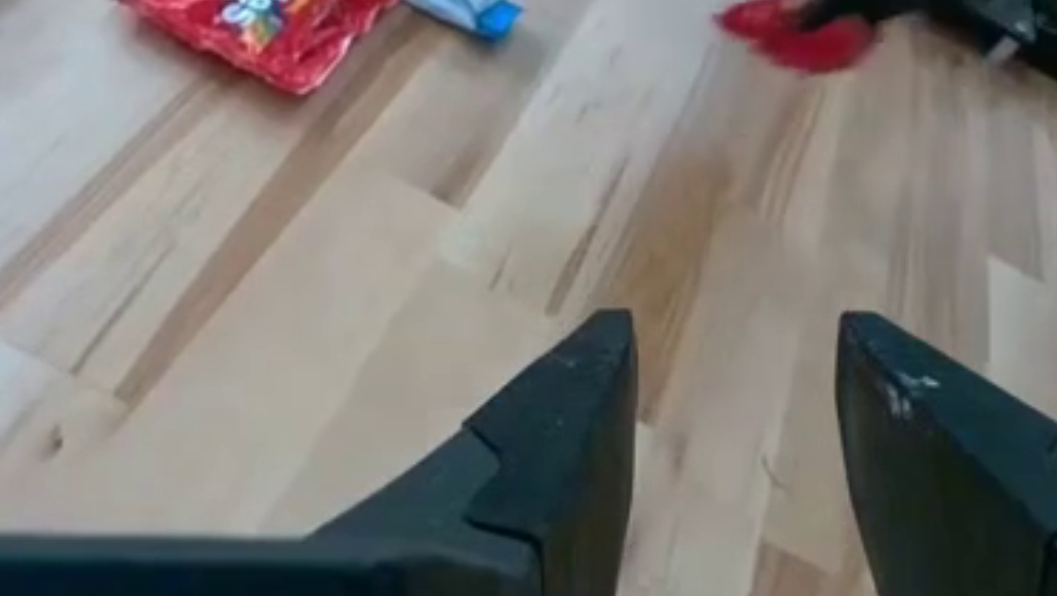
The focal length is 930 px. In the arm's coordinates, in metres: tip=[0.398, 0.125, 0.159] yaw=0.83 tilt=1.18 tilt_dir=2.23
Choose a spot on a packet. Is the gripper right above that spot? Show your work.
Packet: pixel (799, 32)
Spot straight below the gripper: below the picture
Gap right in the picture ≈ 0.089 m
Gap up in the picture ≈ 0.251 m
Picture right, in the arm's axes = (cos(yaw), sin(yaw)) = (cos(0.83), sin(0.83)) = (0.675, 0.738)
Picture up, in the arm's axes = (-sin(yaw), cos(yaw)) = (-0.738, 0.675)
Move = gap right × picture right + gap up × picture up = 0.089 × (0.675, 0.738) + 0.251 × (-0.738, 0.675) = (-0.125, 0.235) m
Target = tip + move = (0.398, 0.125) + (-0.125, 0.235) = (0.273, 0.360) m
Distance to move = √((-0.125)² + 0.235²) = 0.266 m
Lined up (within 0.02 m)? 0.266 ≥ 0.02, so no
